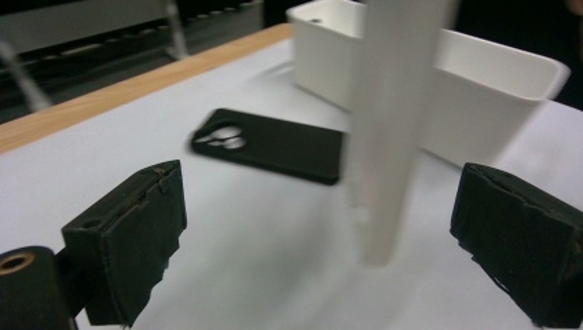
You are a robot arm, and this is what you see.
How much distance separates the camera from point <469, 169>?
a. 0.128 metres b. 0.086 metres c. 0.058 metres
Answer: b
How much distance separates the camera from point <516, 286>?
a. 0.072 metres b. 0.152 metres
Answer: a
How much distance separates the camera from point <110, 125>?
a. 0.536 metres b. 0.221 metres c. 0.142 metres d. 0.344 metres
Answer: d
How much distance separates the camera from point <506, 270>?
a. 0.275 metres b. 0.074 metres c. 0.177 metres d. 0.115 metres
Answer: b
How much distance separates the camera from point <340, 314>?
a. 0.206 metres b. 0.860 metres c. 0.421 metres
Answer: a
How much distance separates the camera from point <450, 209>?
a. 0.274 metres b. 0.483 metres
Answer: a
